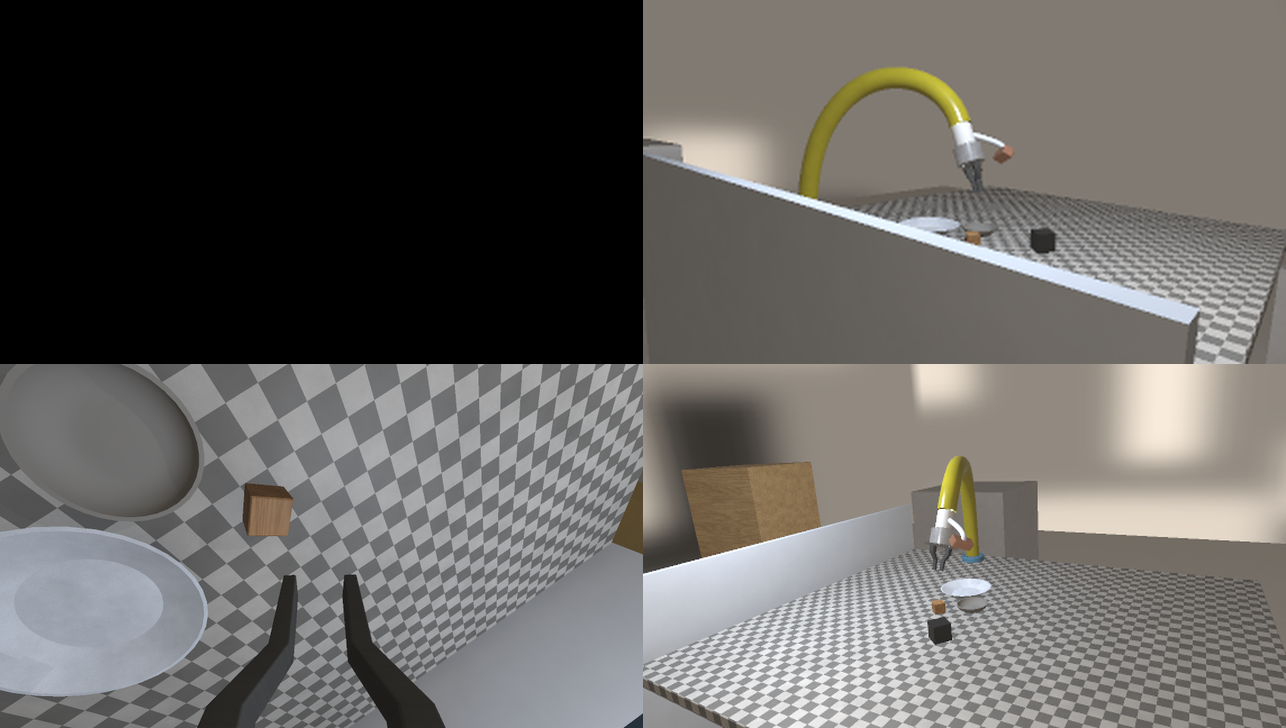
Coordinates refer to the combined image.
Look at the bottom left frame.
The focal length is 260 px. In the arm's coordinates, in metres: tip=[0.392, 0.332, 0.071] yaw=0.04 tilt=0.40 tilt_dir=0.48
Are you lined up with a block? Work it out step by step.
Block: at (266, 510)
Where the gripper would land: (270, 501)
Offset right in the picture ≈ -0.003 m
Offset up in the picture ≈ -0.007 m
Picture right, in the arm's axes = (cos(yaw), sin(yaw)) = (cos(0.04), sin(0.04)) = (0.999, 0.040)
Picture up, in the arm's axes = (-sin(yaw), cos(yaw)) = (-0.040, 0.999)
Move = offset right × picture right + offset up × picture up = -0.003 × (0.999, 0.040) + (-0.007) × (-0.040, 0.999) = (-0.003, -0.007) m
New position = tip + move = (0.392, 0.332) + (-0.003, -0.007) = (0.389, 0.325) m
Distance to move = √((-0.003)² + (-0.007)²) = 0.008 m
Lined up (within 0.02 m)? 0.008 < 0.02, so yes
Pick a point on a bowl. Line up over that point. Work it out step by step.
Bowl: at (102, 439)
Where the gripper would land: (270, 501)
Offset right in the picture ≈ -0.089 m
Offset up in the picture ≈ 0.043 m
Picture right, in the arm's axes = (cos(yaw), sin(yaw)) = (cos(0.04), sin(0.04)) = (0.999, 0.040)
Picture up, in the arm's axes = (-sin(yaw), cos(yaw)) = (-0.040, 0.999)
Move = offset right × picture right + offset up × picture up = -0.089 × (0.999, 0.040) + 0.043 × (-0.040, 0.999) = (-0.091, 0.039) m
New position = tip + move = (0.392, 0.332) + (-0.091, 0.039) = (0.301, 0.371) m
Distance to move = √((-0.091)² + 0.039²) = 0.099 m
Lined up already (within 0.02 m)? 0.099 ≥ 0.02, so no
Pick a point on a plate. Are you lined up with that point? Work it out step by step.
Plate: at (91, 611)
Where the gripper would land: (270, 501)
Offset right in the picture ≈ -0.143 m
Offset up in the picture ≈ -0.080 m
Picture right, in the arm's axes = (cos(yaw), sin(yaw)) = (cos(0.04), sin(0.04)) = (0.999, 0.040)
Picture up, in the arm's axes = (-sin(yaw), cos(yaw)) = (-0.040, 0.999)
Move = offset right × picture right + offset up × picture up = -0.143 × (0.999, 0.040) + (-0.080) × (-0.040, 0.999) = (-0.140, -0.086) m
New position = tip + move = (0.392, 0.332) + (-0.140, -0.086) = (0.252, 0.246) m
Distance to move = √((-0.140)² + (-0.086)²) = 0.164 m
Lined up (within 0.02 m)? 0.164 ≥ 0.02, so no
